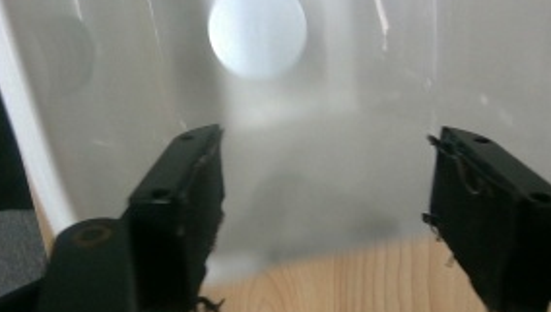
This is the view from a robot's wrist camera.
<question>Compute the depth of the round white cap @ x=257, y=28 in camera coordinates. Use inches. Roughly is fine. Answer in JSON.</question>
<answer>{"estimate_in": 9}</answer>
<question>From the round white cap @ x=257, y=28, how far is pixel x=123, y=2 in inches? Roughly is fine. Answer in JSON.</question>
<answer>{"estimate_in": 3}</answer>
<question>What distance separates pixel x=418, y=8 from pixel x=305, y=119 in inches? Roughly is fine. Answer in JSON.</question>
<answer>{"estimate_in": 3}</answer>
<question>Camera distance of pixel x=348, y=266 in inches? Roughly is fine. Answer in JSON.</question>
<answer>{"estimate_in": 11}</answer>
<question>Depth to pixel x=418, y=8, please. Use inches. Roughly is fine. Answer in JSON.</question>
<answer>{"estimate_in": 9}</answer>
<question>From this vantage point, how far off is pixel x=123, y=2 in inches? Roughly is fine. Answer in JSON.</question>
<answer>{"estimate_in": 8}</answer>
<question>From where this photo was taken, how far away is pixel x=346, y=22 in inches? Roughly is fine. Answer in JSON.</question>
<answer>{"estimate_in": 9}</answer>
